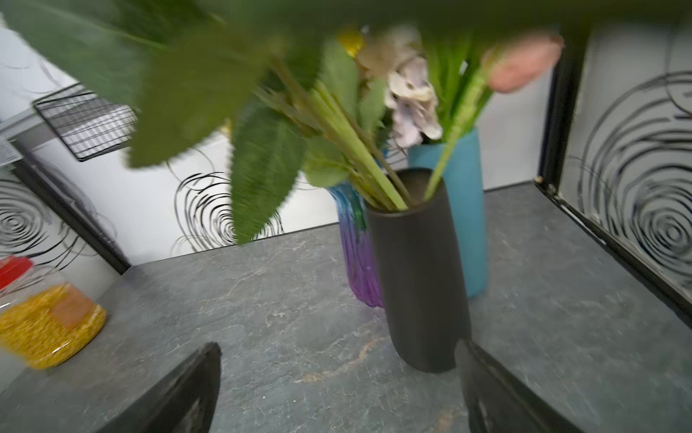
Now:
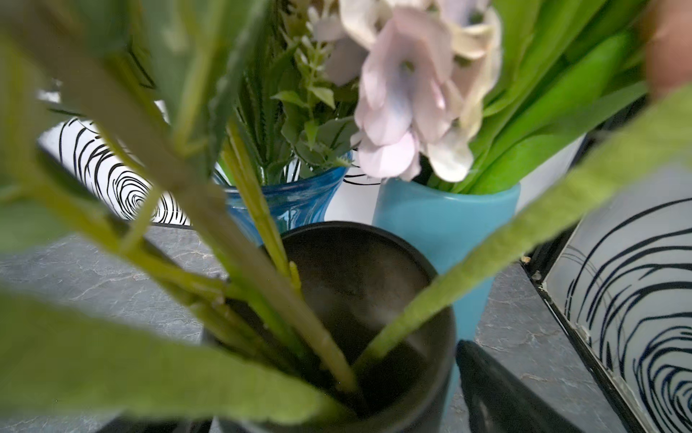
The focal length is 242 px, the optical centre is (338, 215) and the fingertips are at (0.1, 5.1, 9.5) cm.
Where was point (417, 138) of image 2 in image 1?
[417, 127]
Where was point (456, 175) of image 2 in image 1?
[438, 135]
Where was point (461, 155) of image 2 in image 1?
[436, 127]
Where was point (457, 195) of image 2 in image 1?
[444, 143]
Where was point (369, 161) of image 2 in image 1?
[401, 141]
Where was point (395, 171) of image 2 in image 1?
[413, 141]
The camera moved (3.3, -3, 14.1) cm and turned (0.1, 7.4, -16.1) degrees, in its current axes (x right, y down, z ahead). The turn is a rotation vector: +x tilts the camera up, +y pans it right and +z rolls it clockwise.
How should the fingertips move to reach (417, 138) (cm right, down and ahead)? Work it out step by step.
Match in image 1: (417, 127)
Lens distortion: small, but non-square pixels can throw off triangulation
Depth ≈ 8.0 cm
Right of the camera = (x - centre x) · depth / focal length = (417 - 338) · 8.0 / 242 = 2.6 cm
Down from the camera = (y - centre y) · depth / focal length = (138 - 215) · 8.0 / 242 = -2.5 cm
From the fingertips = (right, down, depth) - fingertips = (2.6, -2.5, 8.0) - (0.1, 5.1, 9.5) = (2.5, -7.6, -1.5) cm
If I closed now, would that point be between the fingertips? no
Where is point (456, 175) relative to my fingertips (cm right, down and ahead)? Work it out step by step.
Match in image 1: (438, 135)
Lens distortion: small, but non-square pixels can throw off triangulation
Depth ≈ 9.0 cm
Right of the camera = (x - centre x) · depth / focal length = (456 - 338) · 9.0 / 242 = 4.4 cm
Down from the camera = (y - centre y) · depth / focal length = (175 - 215) · 9.0 / 242 = -1.5 cm
From the fingertips = (right, down, depth) - fingertips = (4.4, -1.5, 9.0) - (0.1, 5.1, 9.5) = (4.3, -6.6, -0.5) cm
If I closed now, would that point be between the fingertips? no
